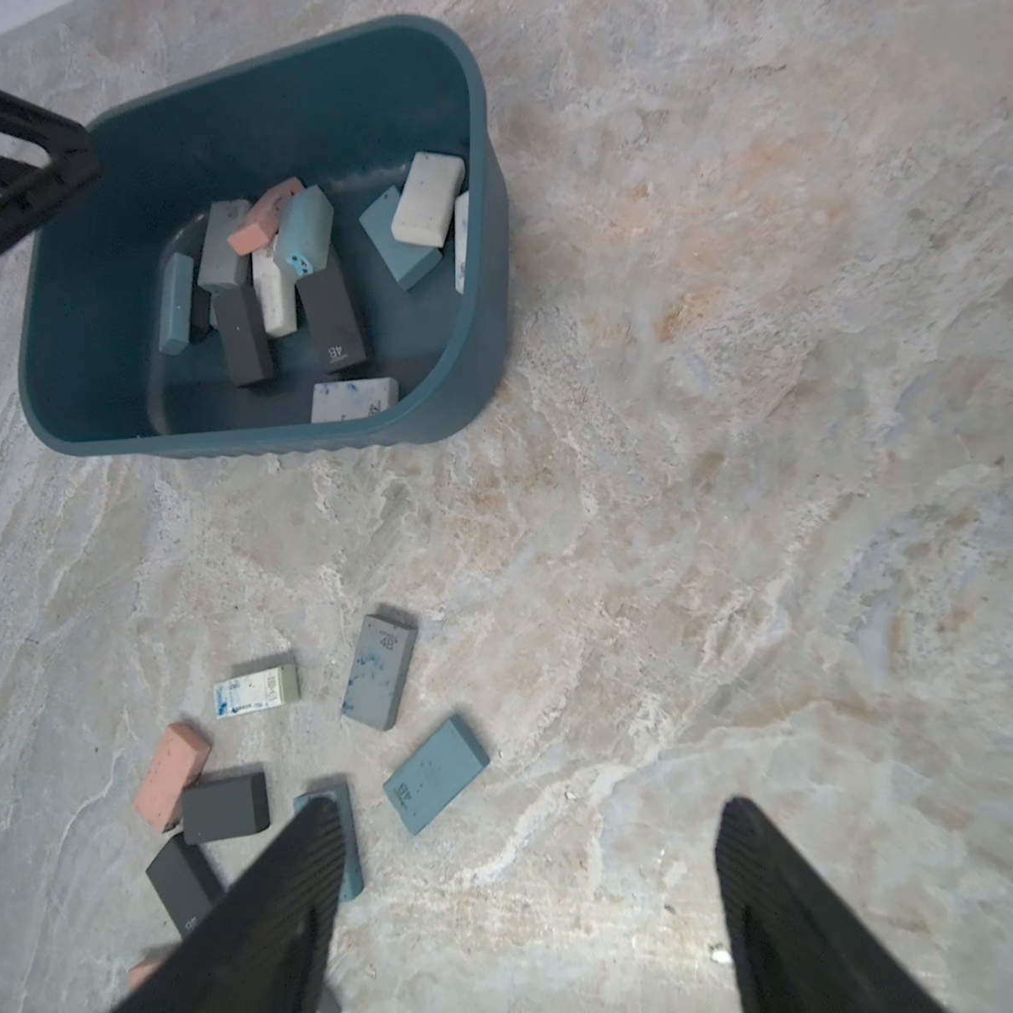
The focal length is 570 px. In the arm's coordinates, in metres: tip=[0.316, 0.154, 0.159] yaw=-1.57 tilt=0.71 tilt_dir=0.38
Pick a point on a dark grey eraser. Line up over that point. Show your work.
Dark grey eraser: at (185, 880)
Going straight down, the gripper lands at: (647, 708)
Gap right in the picture ~ -0.225 m
Gap up in the picture ~ -0.086 m
Picture right, in the arm's axes = (cos(yaw), sin(yaw)) = (cos(-1.57), sin(-1.57)) = (0.001, -1.000)
Picture up, in the arm's axes = (-sin(yaw), cos(yaw)) = (1.000, 0.001)
Move = gap right * picture right + gap up * picture up = -0.225 * (0.001, -1.000) + (-0.086) * (1.000, 0.001) = (-0.086, 0.225) m
Target = tip + move = (0.316, 0.154) + (-0.086, 0.225) = (0.230, 0.379) m
Distance to move = sqrt((-0.086)**2 + 0.225**2) = 0.241 m
Lined up to begin with (within 0.02 m)? 0.241 >= 0.02, so no
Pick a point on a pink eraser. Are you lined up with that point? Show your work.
Pink eraser: at (179, 757)
Going straight down, the gripper lands at: (647, 708)
Gap right in the picture ~ -0.234 m
Gap up in the picture ~ -0.033 m
Picture right, in the arm's axes = (cos(yaw), sin(yaw)) = (cos(-1.57), sin(-1.57)) = (0.001, -1.000)
Picture up, in the arm's axes = (-sin(yaw), cos(yaw)) = (1.000, 0.001)
Move = gap right * picture right + gap up * picture up = -0.234 * (0.001, -1.000) + (-0.033) * (1.000, 0.001) = (-0.033, 0.234) m
Target = tip + move = (0.316, 0.154) + (-0.033, 0.234) = (0.283, 0.388) m
Distance to move = sqrt((-0.033)**2 + 0.234**2) = 0.236 m
Lined up (within 0.02 m)? 0.236 >= 0.02, so no
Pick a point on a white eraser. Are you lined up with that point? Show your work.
White eraser: at (421, 219)
Going straight down, the gripper lands at: (647, 708)
Gap right in the picture ~ -0.095 m
Gap up in the picture ~ 0.205 m
Picture right, in the arm's axes = (cos(yaw), sin(yaw)) = (cos(-1.57), sin(-1.57)) = (0.001, -1.000)
Picture up, in the arm's axes = (-sin(yaw), cos(yaw)) = (1.000, 0.001)
Move = gap right * picture right + gap up * picture up = -0.095 * (0.001, -1.000) + 0.205 * (1.000, 0.001) = (0.205, 0.095) m
Target = tip + move = (0.316, 0.154) + (0.205, 0.095) = (0.521, 0.249) m
Distance to move = sqrt(0.205**2 + 0.095**2) = 0.226 m
Lined up (within 0.02 m)? 0.226 >= 0.02, so no
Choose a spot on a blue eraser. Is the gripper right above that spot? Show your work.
Blue eraser: at (449, 761)
Going straight down, the gripper lands at: (647, 708)
Gap right in the picture ~ -0.084 m
Gap up in the picture ~ -0.023 m
Picture right, in the arm's axes = (cos(yaw), sin(yaw)) = (cos(-1.57), sin(-1.57)) = (0.001, -1.000)
Picture up, in the arm's axes = (-sin(yaw), cos(yaw)) = (1.000, 0.001)
Move = gap right * picture right + gap up * picture up = -0.084 * (0.001, -1.000) + (-0.023) * (1.000, 0.001) = (-0.023, 0.084) m
Target = tip + move = (0.316, 0.154) + (-0.023, 0.084) = (0.293, 0.238) m
Distance to move = sqrt((-0.023)**2 + 0.084**2) = 0.087 m
Lined up (within 0.02 m)? 0.087 >= 0.02, so no
